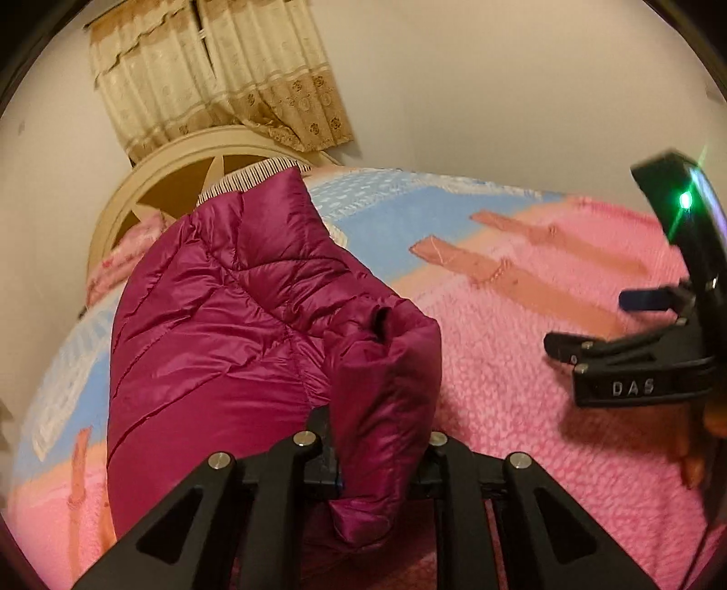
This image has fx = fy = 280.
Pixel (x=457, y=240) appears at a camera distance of 0.366 m.
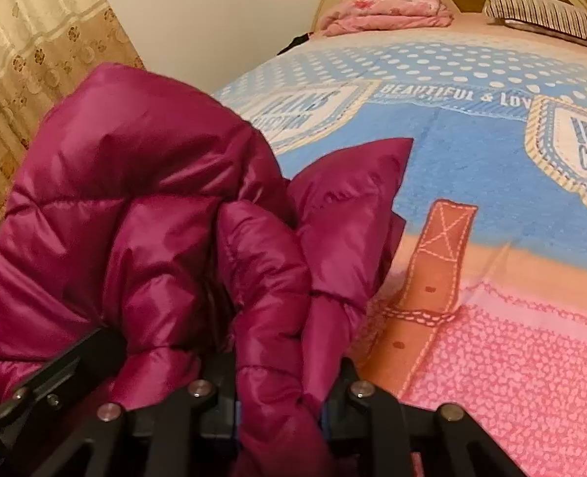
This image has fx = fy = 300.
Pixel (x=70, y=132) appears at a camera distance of 0.093 m.
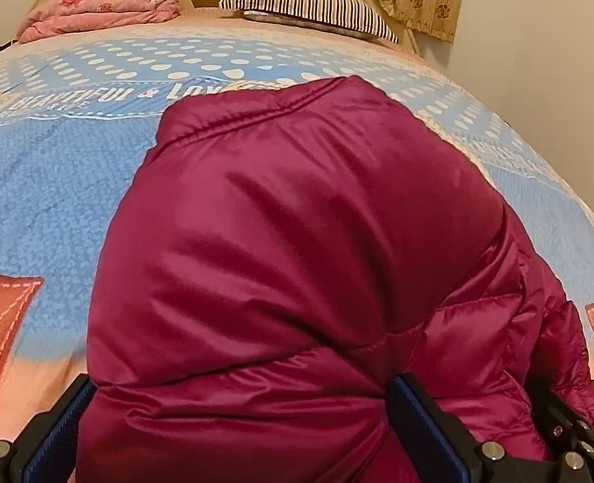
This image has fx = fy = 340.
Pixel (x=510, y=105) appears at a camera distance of 1.476 m.
